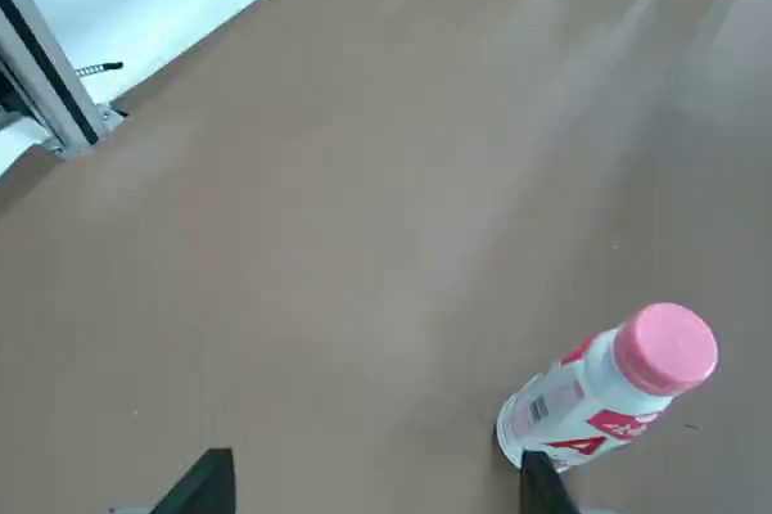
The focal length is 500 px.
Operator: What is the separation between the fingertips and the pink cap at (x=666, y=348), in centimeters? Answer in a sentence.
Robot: The distance separating the pink cap at (x=666, y=348) from the fingertips is 14.1cm.
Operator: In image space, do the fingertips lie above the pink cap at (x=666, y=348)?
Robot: No.
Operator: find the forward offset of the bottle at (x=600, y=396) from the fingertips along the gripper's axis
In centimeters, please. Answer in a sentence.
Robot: Looking down the gripper's axis, the fingertips are behind the bottle at (x=600, y=396) by 9.7cm.
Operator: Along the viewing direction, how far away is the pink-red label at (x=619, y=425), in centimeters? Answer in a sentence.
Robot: In this image, the depth of the pink-red label at (x=619, y=425) is roughly 25.9cm.
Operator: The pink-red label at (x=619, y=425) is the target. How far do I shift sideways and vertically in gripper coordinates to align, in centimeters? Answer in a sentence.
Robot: The alignment correction needed for the pink-red label at (x=619, y=425) in gripper coordinates is 11.8cm right and 2.9cm down.
